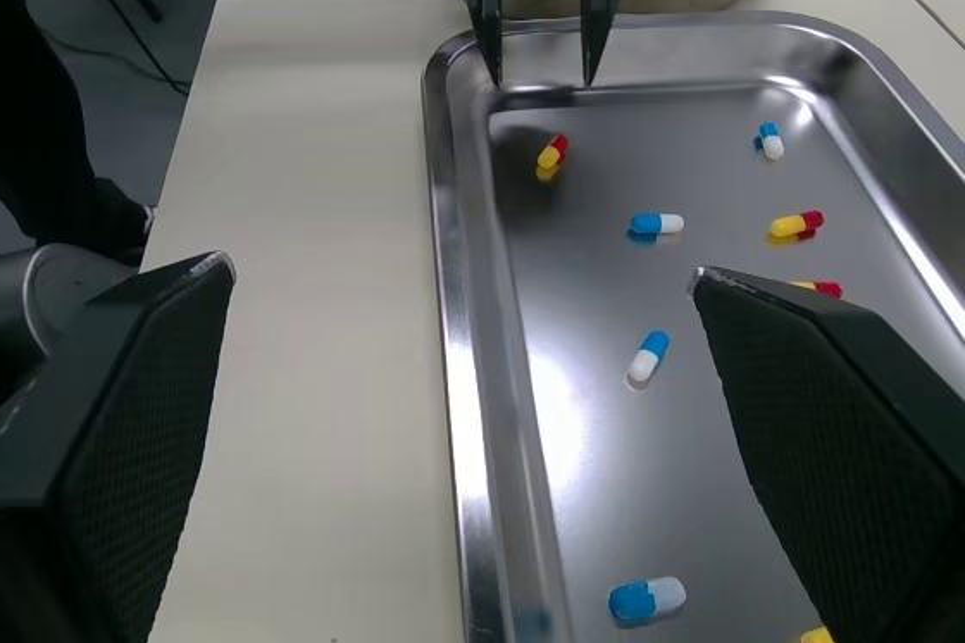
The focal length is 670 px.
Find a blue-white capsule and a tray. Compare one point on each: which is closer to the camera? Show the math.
Blue-white capsule: at (648, 355), depth ≈ 22.5 cm
Tray: at (598, 485), depth ≈ 20.3 cm
Comparison: 20.3 < 22.5
Answer: tray
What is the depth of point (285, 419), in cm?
22.2
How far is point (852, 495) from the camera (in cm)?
6.7
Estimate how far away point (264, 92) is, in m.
0.336
